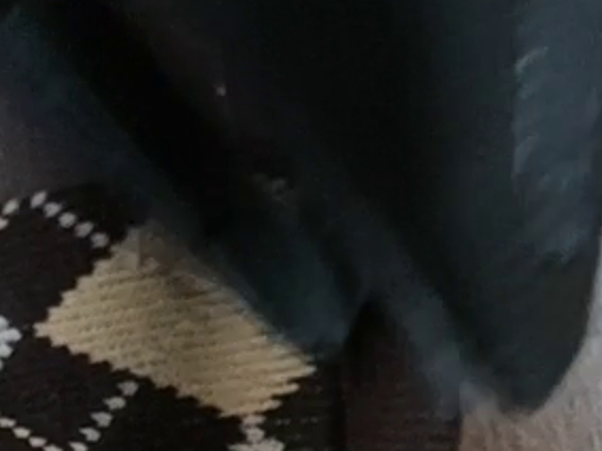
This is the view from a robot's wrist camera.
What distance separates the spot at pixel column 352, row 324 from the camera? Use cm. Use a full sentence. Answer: Looking through the camera, the spot at pixel column 352, row 324 is about 9.1 cm away.
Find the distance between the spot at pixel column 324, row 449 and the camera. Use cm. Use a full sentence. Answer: From where the picture was taken, the spot at pixel column 324, row 449 is about 9.4 cm away.
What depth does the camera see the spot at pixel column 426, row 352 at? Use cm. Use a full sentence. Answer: The spot at pixel column 426, row 352 has a depth from the camera of 8.7 cm.
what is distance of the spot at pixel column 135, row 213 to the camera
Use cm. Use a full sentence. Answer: Looking through the camera, the spot at pixel column 135, row 213 is about 10.1 cm away.
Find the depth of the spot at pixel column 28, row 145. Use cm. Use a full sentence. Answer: The distance between the lens and the spot at pixel column 28, row 145 is 11.0 cm.
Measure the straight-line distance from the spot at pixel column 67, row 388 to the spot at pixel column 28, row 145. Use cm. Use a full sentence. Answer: From the spot at pixel column 67, row 388 to the spot at pixel column 28, row 145 it is 3.8 cm.
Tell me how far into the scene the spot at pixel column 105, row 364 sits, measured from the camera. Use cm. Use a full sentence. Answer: By my estimate, the spot at pixel column 105, row 364 is 10.1 cm from the camera.
